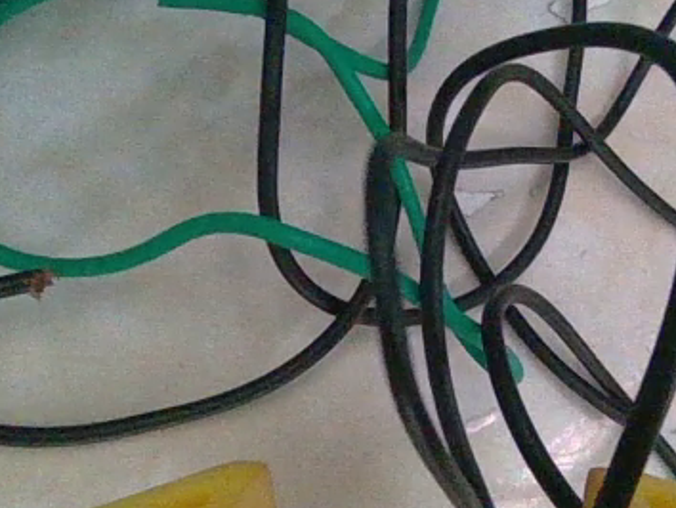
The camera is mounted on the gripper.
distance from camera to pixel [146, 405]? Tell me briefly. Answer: 13.2 centimetres from the camera.
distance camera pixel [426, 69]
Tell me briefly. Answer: It's about 15.1 centimetres away.
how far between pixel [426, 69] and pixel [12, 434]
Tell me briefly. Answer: I'd say 9.9 centimetres.
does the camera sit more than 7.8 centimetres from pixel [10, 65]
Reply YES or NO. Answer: YES.
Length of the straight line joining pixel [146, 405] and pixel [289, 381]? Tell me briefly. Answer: Somewhere around 2.4 centimetres.
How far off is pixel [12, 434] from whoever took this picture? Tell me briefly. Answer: I'd estimate 12.5 centimetres.
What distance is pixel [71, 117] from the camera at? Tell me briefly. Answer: 13.4 centimetres.
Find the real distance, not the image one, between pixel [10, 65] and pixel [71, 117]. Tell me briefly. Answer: Estimated: 1.3 centimetres.
